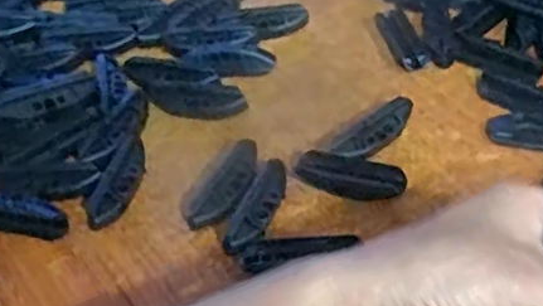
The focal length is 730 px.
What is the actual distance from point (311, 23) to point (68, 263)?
266 millimetres

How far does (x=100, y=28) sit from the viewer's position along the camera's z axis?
59.2 centimetres

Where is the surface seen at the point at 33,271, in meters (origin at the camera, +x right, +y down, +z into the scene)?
(-0.144, 0.072, 0.462)

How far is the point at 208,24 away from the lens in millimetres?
577

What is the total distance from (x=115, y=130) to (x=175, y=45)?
0.092m

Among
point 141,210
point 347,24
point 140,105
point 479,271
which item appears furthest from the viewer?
point 347,24

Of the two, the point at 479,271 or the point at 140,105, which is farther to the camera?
the point at 140,105

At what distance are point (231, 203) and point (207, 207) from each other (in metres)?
0.016

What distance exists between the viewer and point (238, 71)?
0.558 metres

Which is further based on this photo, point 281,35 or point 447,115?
point 281,35

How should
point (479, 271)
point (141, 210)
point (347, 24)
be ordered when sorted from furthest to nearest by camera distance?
point (347, 24)
point (141, 210)
point (479, 271)

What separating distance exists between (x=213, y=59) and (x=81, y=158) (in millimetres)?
125

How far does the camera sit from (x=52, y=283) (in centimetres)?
45.2

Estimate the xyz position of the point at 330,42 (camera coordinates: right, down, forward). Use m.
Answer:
(0.048, -0.088, 0.583)

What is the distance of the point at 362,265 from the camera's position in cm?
32.0

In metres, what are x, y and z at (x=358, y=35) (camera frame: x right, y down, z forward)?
(0.070, -0.094, 0.588)

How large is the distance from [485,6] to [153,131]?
0.276m

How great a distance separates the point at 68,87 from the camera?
20.70 inches

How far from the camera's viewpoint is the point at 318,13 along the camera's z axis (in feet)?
1.970

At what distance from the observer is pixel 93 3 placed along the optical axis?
24.25 inches

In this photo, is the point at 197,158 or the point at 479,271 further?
the point at 197,158

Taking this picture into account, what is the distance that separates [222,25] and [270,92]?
0.069m

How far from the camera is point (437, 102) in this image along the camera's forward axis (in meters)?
0.527
